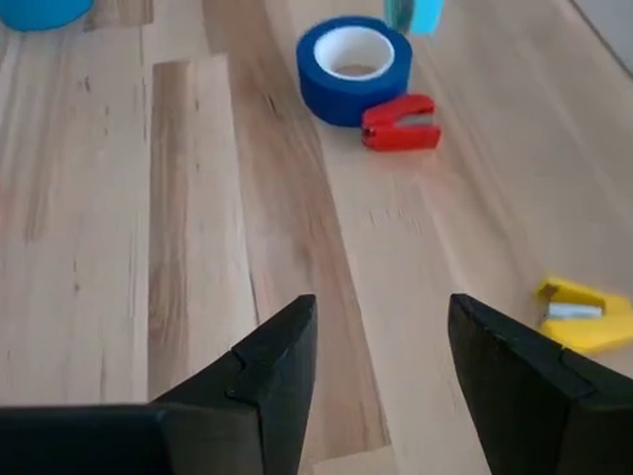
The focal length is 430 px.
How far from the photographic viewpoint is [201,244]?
0.199 m

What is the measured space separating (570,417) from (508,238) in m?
0.148

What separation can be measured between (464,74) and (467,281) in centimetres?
13.5

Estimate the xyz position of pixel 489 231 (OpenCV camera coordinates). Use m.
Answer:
(0.081, -0.003, 0.194)

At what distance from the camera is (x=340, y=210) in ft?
0.669

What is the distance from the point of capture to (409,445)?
5.99 inches

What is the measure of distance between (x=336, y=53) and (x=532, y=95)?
114 millimetres

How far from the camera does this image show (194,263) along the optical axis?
19.4cm

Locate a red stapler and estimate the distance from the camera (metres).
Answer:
(400,120), 0.212 metres

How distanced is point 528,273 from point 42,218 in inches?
8.89

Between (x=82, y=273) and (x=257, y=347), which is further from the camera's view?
(x=82, y=273)

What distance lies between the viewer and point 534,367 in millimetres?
64

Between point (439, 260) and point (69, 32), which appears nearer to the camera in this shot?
point (439, 260)

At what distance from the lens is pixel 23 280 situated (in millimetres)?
195

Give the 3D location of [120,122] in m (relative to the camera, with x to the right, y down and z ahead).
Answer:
(-0.106, -0.063, 0.239)

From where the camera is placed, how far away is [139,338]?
0.586ft

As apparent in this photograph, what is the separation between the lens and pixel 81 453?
37 mm

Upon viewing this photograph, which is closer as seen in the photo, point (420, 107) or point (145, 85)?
point (420, 107)
